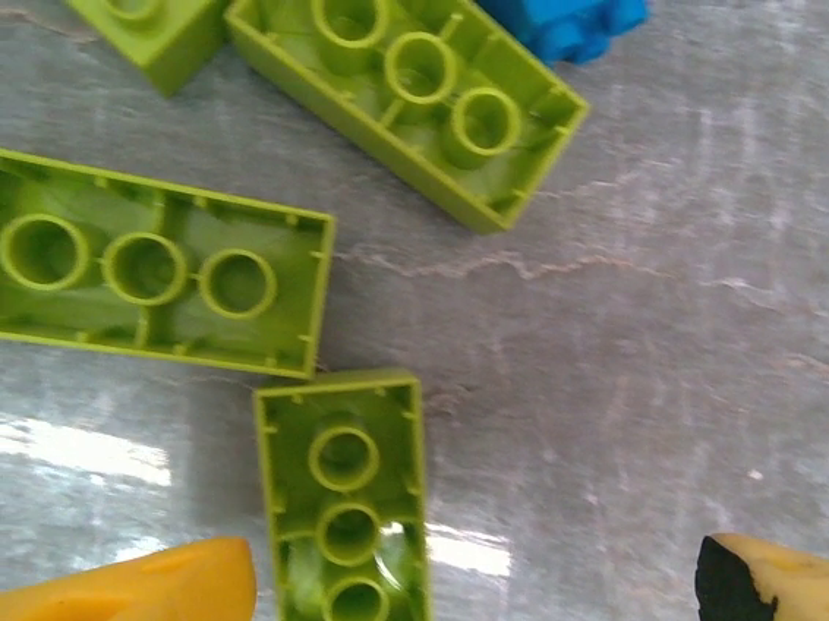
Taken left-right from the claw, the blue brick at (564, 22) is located 1.8 centimeters right.
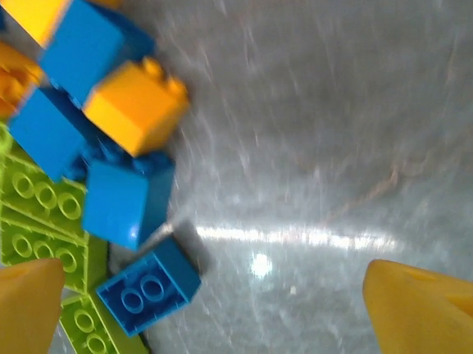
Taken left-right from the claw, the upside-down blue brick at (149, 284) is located 3.5 centimeters left.
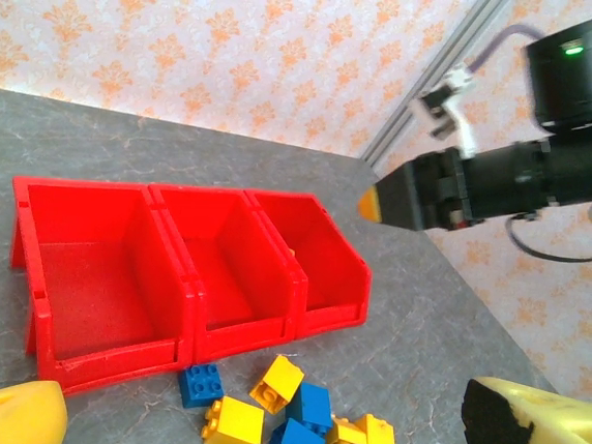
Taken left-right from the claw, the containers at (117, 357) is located 11.0 centimeters left.
